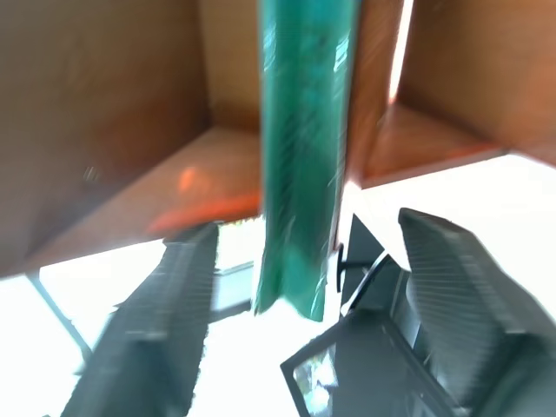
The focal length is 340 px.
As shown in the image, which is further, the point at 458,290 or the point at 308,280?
the point at 308,280

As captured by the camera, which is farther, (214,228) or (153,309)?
(214,228)

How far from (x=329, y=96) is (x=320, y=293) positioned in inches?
2.45

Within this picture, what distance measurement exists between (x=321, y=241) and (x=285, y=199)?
18 mm

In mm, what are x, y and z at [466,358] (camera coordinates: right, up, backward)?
(39, -31, -69)

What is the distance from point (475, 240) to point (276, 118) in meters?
0.058

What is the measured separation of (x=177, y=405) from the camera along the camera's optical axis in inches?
2.80

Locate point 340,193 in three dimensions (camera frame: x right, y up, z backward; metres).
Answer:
(0.019, 0.005, -0.101)

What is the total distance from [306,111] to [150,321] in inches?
2.48

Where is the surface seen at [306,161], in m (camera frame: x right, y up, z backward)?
(0.008, 0.014, -0.098)

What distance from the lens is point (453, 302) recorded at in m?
0.074

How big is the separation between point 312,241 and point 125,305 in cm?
6.0

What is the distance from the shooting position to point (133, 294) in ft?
0.225

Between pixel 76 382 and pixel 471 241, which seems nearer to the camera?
pixel 76 382

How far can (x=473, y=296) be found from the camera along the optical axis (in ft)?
0.224

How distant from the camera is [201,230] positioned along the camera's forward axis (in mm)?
89

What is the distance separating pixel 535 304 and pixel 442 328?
2.0 centimetres

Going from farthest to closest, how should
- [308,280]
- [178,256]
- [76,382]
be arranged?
[308,280]
[178,256]
[76,382]

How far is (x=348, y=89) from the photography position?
8.8 cm

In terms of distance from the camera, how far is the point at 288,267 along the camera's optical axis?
0.118 meters

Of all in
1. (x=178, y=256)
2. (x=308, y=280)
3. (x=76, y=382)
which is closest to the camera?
(x=76, y=382)

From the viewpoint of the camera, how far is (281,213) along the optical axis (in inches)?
4.19

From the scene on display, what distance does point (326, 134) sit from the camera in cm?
9.3
